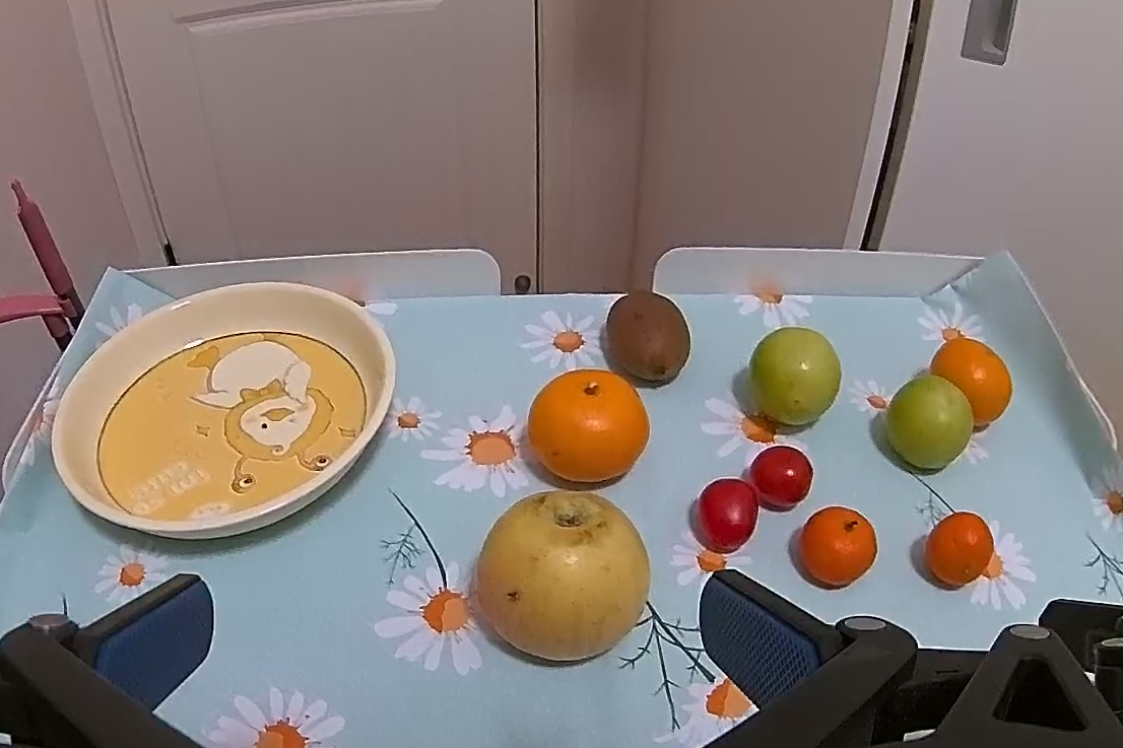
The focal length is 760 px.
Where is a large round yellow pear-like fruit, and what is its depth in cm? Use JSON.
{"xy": [565, 572], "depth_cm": 28.8}
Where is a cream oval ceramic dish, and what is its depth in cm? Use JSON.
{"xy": [225, 407], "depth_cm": 44.0}
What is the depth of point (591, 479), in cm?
37.9
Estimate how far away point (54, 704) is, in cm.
7.3
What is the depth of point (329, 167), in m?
1.364
